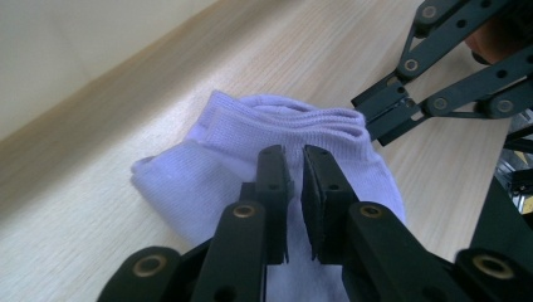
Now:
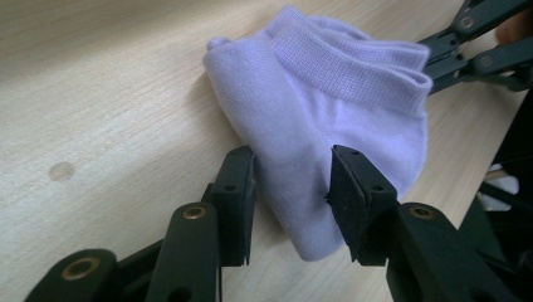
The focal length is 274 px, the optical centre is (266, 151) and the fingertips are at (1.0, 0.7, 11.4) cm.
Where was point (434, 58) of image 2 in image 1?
[384, 109]
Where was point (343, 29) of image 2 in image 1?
[282, 103]
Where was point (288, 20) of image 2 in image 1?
[217, 108]
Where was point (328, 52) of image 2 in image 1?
[262, 129]
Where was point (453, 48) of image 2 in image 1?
[401, 96]
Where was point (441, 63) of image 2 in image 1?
[391, 114]
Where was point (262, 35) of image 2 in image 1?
[195, 130]
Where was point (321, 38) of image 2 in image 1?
[252, 119]
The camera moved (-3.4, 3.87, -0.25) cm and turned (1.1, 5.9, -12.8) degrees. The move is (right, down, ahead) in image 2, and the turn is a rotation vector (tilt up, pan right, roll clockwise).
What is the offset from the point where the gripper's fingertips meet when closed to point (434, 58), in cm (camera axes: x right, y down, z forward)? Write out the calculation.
Same point in image 1: (384, 109)
Lens distortion: small
With the camera's turn undone = (384, 109) rotated by (-1.1, -5.9, 12.8) degrees = (357, 139)
Disparity in y = 139 - 58 = 81 px
Pixels from centre = 139 - 151 = -12 px
Depth = (focal length * move down - pixels from centre * move ahead) / disparity = (274 * 3.87 - (-12) * (-0.25)) / 81 = (1060.38 - 3) / 81 = 1057.38 / 81 = 13.1 cm
Right of the camera = (x - centre x) * depth / focal length = (434 - 266) * 13.1 / 274 = 8.0 cm
Down from the camera = (y - centre y) * depth / focal length = (58 - 151) * 13.1 / 274 = -4.4 cm
Offset = (right, down, depth) - fingertips = (8.0, -4.4, 13.1) - (1.0, 0.7, 11.4) = (7.0, -5.1, 1.7) cm
Would the fingertips close on that exact spot? no
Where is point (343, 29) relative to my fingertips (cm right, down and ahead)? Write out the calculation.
Same point in image 1: (282, 103)
Lens distortion: small
With the camera's turn undone = (282, 103) rotated by (-1.1, -5.9, 12.8) degrees = (264, 110)
Disparity in y = 110 - 29 = 81 px
Pixels from centre = 110 - 151 = -41 px
Depth = (focal length * move down - pixels from centre * move ahead) / disparity = (274 * 3.87 - (-41) * (-0.25)) / 81 = (1060.38 - 10.25) / 81 = 1050.13 / 81 = 13.0 cm
Right of the camera = (x - centre x) * depth / focal length = (343 - 266) * 13.0 / 274 = 3.7 cm
Down from the camera = (y - centre y) * depth / focal length = (29 - 151) * 13.0 / 274 = -5.8 cm
Offset = (right, down, depth) - fingertips = (3.7, -5.8, 13.0) - (1.0, 0.7, 11.4) = (2.7, -6.5, 1.6) cm
Would the fingertips close on that exact spot? no
